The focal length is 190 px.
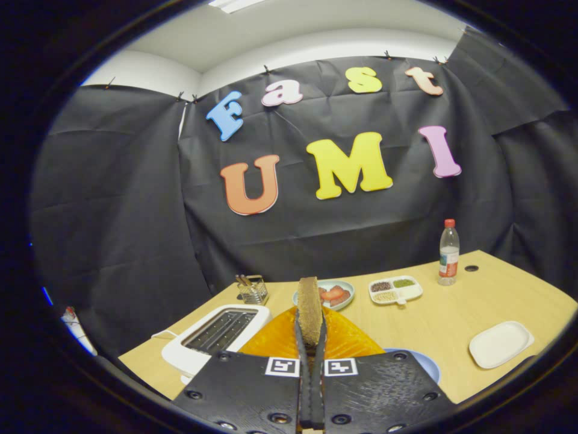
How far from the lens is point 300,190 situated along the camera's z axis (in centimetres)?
90.7

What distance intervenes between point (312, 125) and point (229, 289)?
0.988 metres

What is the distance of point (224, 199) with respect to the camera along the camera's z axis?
100.9 cm

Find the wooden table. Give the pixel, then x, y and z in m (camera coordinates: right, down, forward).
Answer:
(445, 313), at (0.367, 0.275, 0.293)

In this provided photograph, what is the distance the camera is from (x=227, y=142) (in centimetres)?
99.8

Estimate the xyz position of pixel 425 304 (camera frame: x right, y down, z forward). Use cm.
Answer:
(35.7, 27.6, 37.3)

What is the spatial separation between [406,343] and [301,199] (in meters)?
0.779

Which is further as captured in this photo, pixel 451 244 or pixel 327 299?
pixel 327 299

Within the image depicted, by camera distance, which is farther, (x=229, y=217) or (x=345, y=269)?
(x=229, y=217)

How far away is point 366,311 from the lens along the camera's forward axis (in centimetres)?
45.0

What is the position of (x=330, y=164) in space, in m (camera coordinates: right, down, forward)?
(0.188, -0.279, 0.858)

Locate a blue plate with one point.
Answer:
(425, 361)

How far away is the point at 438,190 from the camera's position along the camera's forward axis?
27.12 inches

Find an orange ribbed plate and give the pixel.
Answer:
(349, 343)

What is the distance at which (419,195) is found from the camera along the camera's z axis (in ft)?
2.376

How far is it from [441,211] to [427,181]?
0.181 meters

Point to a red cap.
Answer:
(450, 223)

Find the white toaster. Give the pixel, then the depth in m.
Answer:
(211, 337), 0.216 m

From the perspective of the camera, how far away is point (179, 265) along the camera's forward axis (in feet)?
2.951

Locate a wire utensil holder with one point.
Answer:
[253,290]

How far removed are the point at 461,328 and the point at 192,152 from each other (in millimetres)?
1437

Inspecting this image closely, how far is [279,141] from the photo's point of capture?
92.7cm

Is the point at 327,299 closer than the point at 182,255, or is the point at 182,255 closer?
the point at 327,299
